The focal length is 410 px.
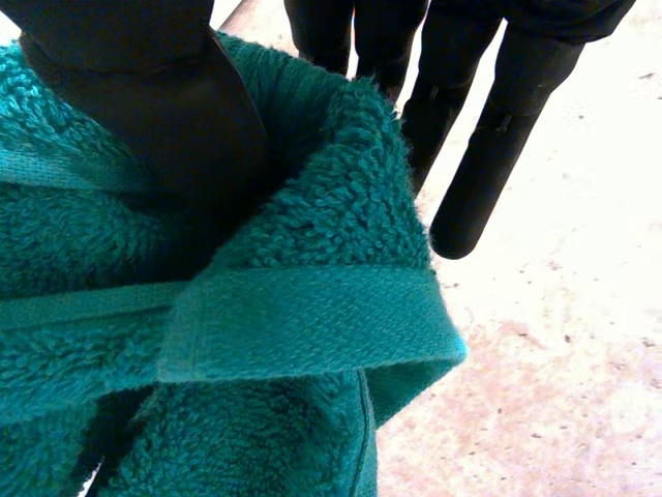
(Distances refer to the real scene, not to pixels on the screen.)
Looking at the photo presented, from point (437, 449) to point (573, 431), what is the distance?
198 mm

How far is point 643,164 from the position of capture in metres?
0.68

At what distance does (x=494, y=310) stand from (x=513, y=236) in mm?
130

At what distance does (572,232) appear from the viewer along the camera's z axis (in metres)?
0.67

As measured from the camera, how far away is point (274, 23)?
0.93 metres

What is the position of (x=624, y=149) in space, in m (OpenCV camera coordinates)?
(0.507, -0.163, 0.690)

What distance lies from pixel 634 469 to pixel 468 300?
1.026 feet

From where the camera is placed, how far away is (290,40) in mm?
906

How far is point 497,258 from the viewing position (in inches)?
26.80

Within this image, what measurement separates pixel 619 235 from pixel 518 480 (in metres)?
0.41

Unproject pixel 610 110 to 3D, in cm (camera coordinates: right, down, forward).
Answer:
(50.1, -23.9, 71.4)

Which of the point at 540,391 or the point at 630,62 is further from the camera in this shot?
the point at 630,62

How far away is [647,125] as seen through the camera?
694mm

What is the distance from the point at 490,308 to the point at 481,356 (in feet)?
0.26

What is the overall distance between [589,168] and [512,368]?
0.37 meters

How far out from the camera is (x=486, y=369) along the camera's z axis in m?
0.64

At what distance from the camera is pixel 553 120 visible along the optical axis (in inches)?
28.72

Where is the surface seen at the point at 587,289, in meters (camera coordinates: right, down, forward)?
(0.410, 0.070, 0.638)

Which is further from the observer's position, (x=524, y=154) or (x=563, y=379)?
(x=524, y=154)

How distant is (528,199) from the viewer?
698mm
